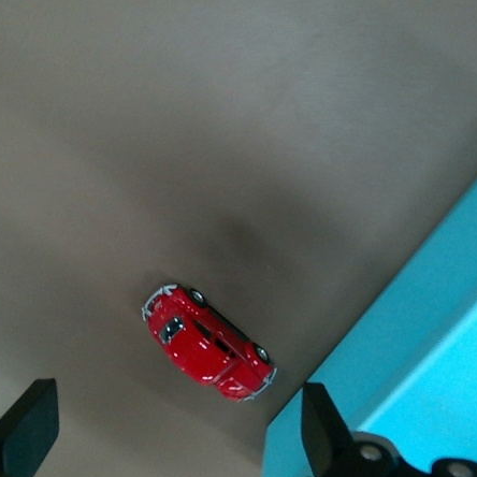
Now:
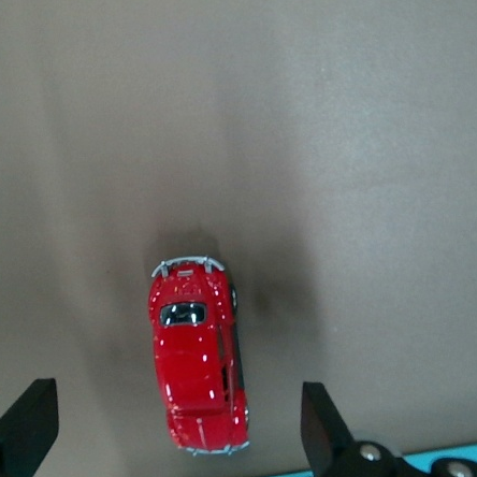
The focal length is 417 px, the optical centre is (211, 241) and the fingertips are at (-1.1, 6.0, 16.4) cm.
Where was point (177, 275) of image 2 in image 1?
[155, 309]
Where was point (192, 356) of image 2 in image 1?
[196, 348]
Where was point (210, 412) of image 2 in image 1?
[231, 369]
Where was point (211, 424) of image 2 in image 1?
[240, 376]
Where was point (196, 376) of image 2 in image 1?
[206, 357]
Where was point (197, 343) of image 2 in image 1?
[192, 339]
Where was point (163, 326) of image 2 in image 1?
[168, 343]
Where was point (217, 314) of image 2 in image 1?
[190, 315]
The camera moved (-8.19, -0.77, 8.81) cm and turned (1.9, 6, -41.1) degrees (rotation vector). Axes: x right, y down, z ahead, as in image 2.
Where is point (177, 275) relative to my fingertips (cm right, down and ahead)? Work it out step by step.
Match in image 1: (155, 309)
Lens distortion: small
With the camera's turn undone = (155, 309) rotated by (-1.9, -6, 41.1) degrees = (76, 253)
Parallax in x = 76 - 177 = -101 px
Pixels from centre = 76 - 211 = -135 px
Depth = (focal length * move right - pixels from centre * move ahead) / parallax = (417 * (-8.19) - (-135) * 8.81) / (-101) = (-3415.23 - (-1189.35)) / (-101) = -2225.88 / (-101) = 22.0 cm
Right of the camera = (x - centre x) * depth / focal length = (177 - 211) * 22.0 / 417 = -1.8 cm
Down from the camera = (y - centre y) * depth / focal length = (275 - 241) * 22.0 / 417 = 1.8 cm
From the fingertips = (right, down, depth) - fingertips = (-1.8, 1.8, 22.0) - (-1.1, 6.0, 16.4) = (-0.7, -4.2, 5.6) cm
Between the fingers? no
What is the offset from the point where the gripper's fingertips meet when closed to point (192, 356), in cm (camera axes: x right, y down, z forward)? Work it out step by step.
Match in image 1: (196, 348)
Lens distortion: small
With the camera's turn undone = (196, 348) rotated by (-1.9, -6, 41.1) degrees = (82, 311)
Parallax in x = 82 - 192 = -110 px
Pixels from centre = 82 - 211 = -129 px
Depth = (focal length * move right - pixels from centre * move ahead) / parallax = (417 * (-8.19) - (-129) * 8.81) / (-110) = (-3415.23 - (-1136.49)) / (-110) = -2278.74 / (-110) = 20.7 cm
Right of the camera = (x - centre x) * depth / focal length = (192 - 211) * 20.7 / 417 = -0.9 cm
Down from the camera = (y - centre y) * depth / focal length = (356 - 241) * 20.7 / 417 = 5.7 cm
From the fingertips = (right, down, depth) - fingertips = (-0.9, 5.7, 20.7) - (-1.1, 6.0, 16.4) = (0.2, -0.3, 4.3) cm
Between the fingers? no
